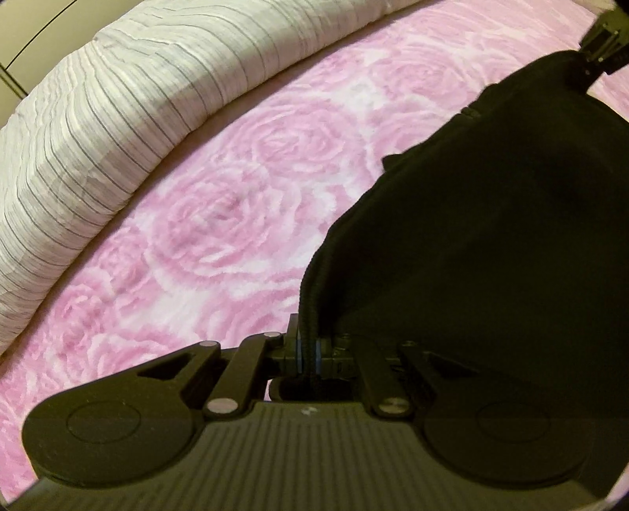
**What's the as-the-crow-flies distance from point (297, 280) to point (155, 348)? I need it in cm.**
Estimated: 13.9 cm.

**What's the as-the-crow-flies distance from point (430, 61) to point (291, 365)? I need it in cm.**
Estimated: 36.8 cm.

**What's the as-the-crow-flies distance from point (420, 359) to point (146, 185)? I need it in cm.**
Estimated: 30.8 cm.

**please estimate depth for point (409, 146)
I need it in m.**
It's about 0.240 m away.

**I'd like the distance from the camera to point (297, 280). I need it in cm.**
Maybe 21.8 cm.

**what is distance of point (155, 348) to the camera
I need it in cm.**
22.2 cm from the camera.

